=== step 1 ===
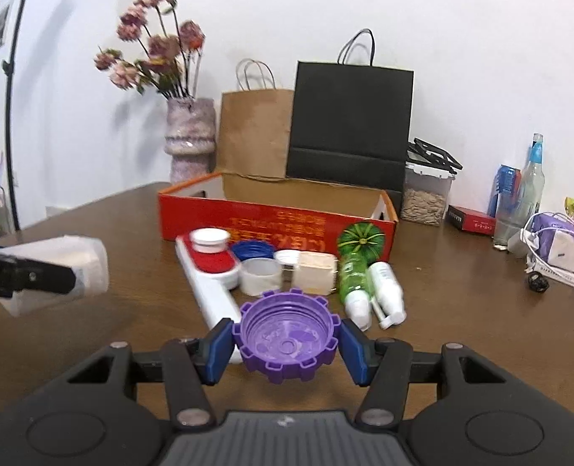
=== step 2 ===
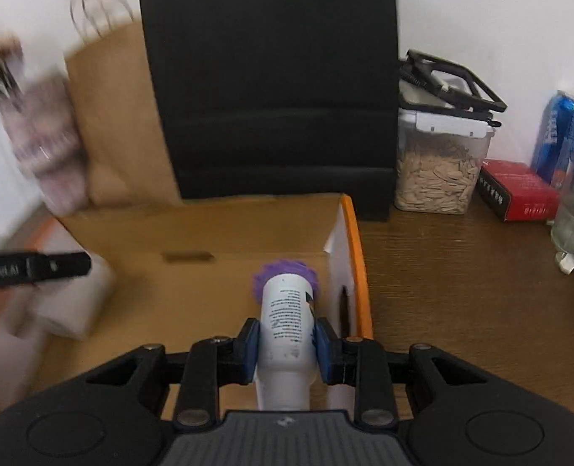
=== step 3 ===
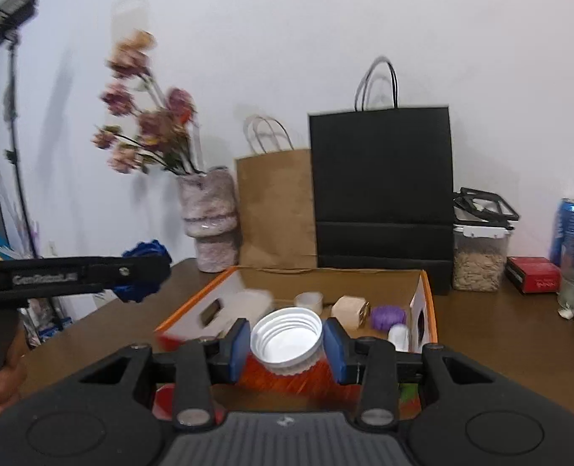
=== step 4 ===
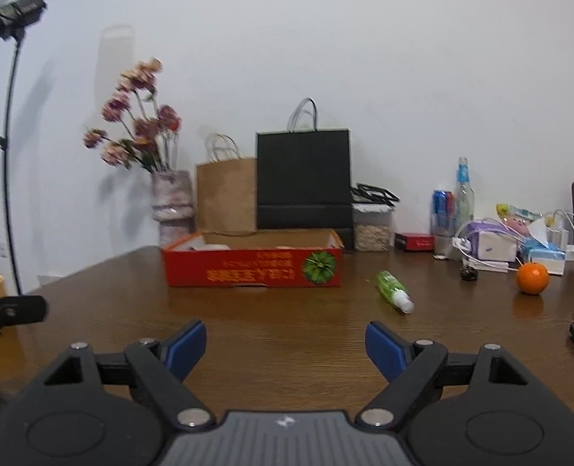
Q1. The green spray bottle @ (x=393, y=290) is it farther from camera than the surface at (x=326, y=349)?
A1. yes

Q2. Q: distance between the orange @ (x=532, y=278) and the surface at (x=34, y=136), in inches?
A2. Somewhere around 72.3 inches.

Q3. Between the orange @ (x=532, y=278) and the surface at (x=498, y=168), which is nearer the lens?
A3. The orange @ (x=532, y=278) is in front.

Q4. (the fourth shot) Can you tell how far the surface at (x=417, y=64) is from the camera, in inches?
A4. 31.0 inches or so.

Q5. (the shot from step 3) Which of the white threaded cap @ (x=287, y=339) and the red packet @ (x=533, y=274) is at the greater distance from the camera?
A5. That would be the red packet.

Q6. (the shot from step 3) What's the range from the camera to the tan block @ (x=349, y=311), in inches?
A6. That's 17.2 inches.

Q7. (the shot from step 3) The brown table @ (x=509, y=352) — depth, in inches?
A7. Depth: 12.5 inches.

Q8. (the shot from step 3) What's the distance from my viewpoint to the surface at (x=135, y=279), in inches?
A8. Close to 6.4 inches.

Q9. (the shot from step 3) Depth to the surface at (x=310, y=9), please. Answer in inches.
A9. I'd estimate 21.6 inches.

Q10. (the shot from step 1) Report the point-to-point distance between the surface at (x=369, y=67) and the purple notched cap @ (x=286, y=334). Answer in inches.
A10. Around 23.7 inches, point to point.

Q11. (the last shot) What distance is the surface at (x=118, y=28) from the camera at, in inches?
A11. Close to 36.6 inches.

